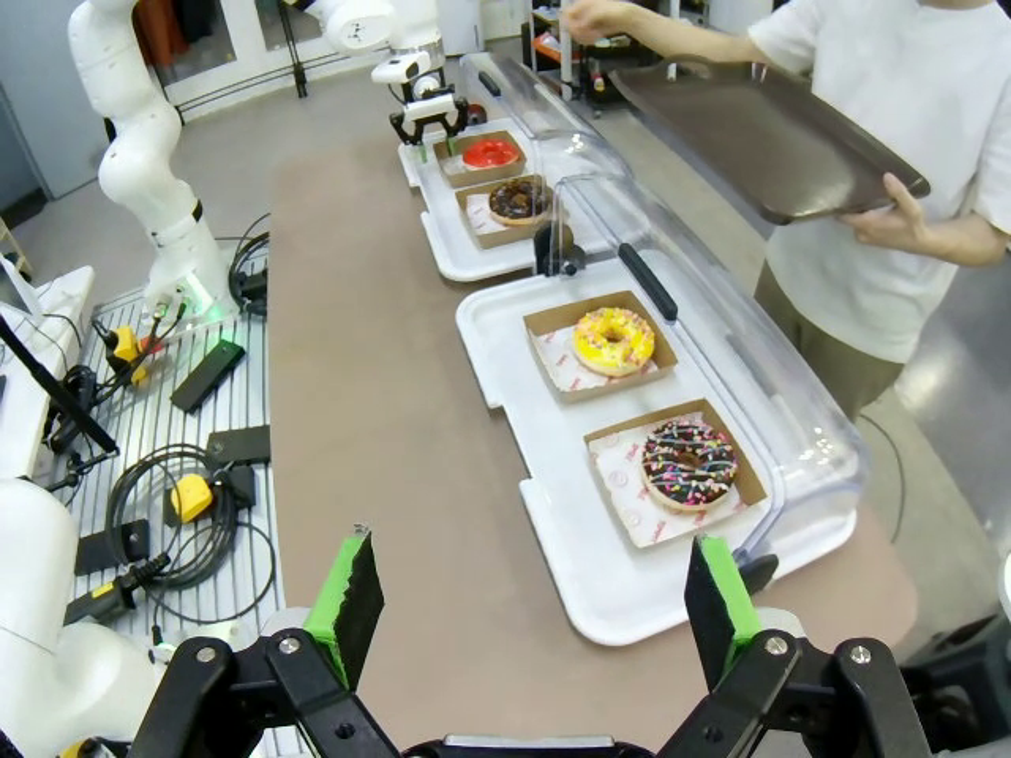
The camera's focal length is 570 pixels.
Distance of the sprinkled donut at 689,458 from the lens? Approximately 20.8 in.
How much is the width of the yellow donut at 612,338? Approximately 3.5 in.
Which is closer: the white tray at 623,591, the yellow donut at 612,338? The white tray sits closer.
